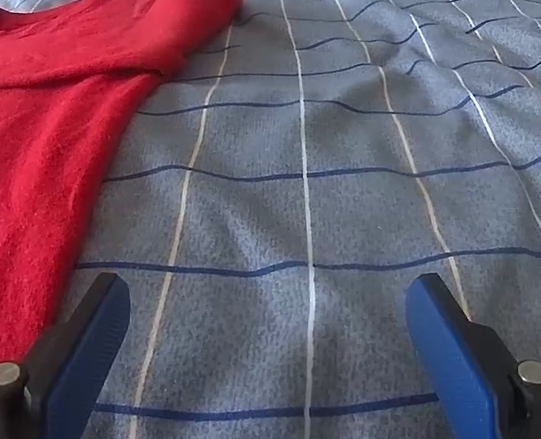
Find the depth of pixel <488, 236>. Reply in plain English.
From the look of it, pixel <488, 236> is 15.8 centimeters from the camera.
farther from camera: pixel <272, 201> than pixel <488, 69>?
no
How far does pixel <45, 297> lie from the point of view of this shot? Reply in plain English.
From the look of it, pixel <45, 297> is 13.7 centimeters from the camera.
